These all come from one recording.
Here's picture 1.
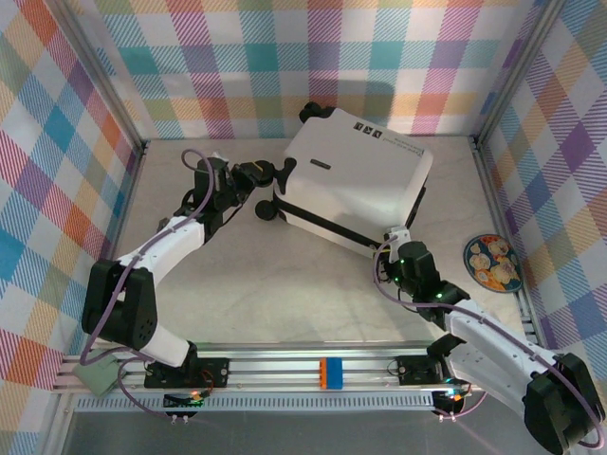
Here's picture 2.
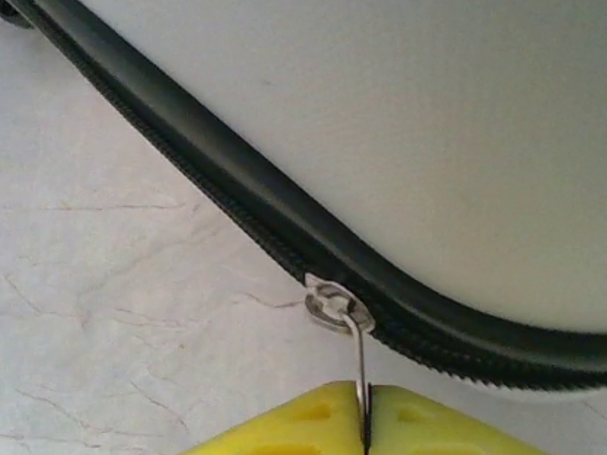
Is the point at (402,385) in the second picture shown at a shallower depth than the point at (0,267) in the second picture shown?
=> yes
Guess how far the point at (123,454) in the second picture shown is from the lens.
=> 8.5 inches
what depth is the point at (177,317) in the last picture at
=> 9.3 inches
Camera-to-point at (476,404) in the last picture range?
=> 7.3 inches
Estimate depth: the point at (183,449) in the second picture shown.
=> 8.3 inches
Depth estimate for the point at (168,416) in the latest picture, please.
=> 8.6 inches
